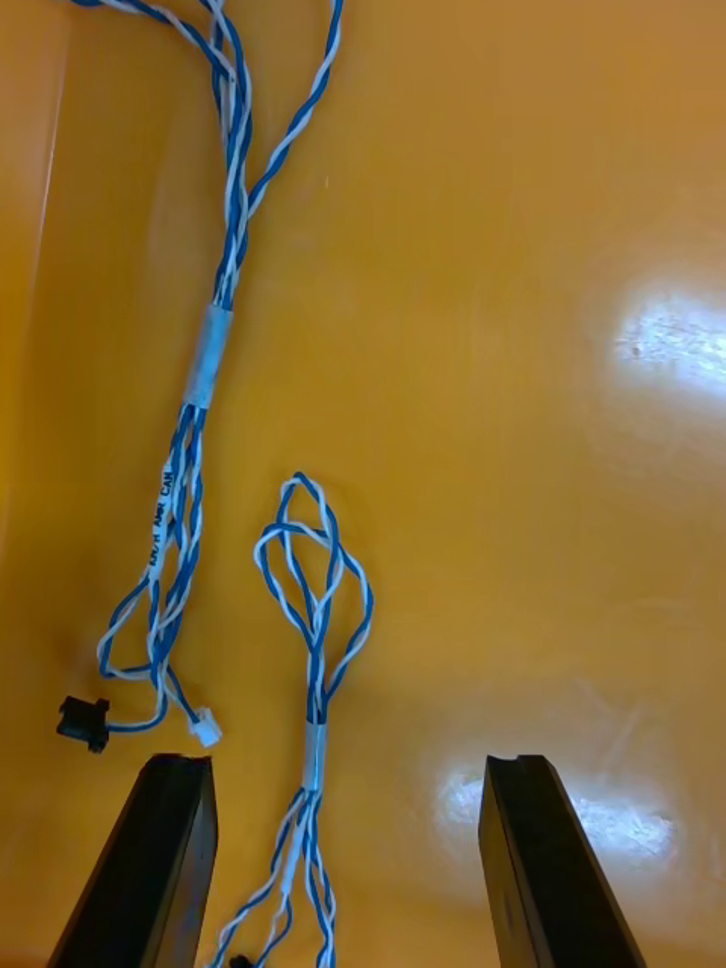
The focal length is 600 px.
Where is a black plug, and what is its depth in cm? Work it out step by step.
Position in the image: (85, 720)
Opposite edges: (58, 723), (108, 727)
Apparent size = √((108 - 58)² + (727 - 723)²) = 50 px
True size ≈ 1.0 cm
Distance from the camera = focal length × true size / apparent size = 600 × 1.0 / 50 = 12.0 cm
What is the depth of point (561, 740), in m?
0.147
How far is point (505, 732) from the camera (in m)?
0.146
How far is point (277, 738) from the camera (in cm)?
14.4
